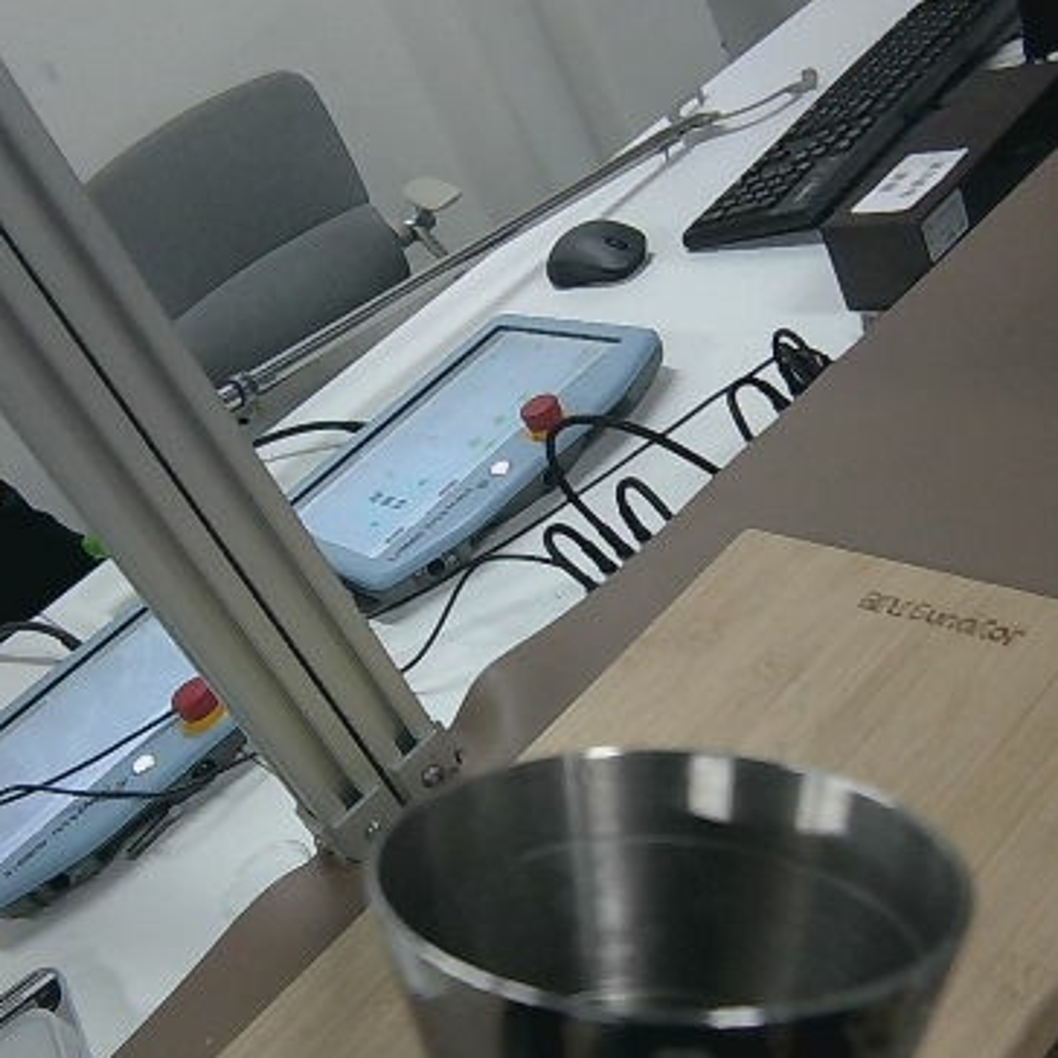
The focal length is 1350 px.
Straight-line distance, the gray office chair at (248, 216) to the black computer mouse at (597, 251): 45 in.
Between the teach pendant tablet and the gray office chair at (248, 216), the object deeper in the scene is the gray office chair.
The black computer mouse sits 48 in from the camera.
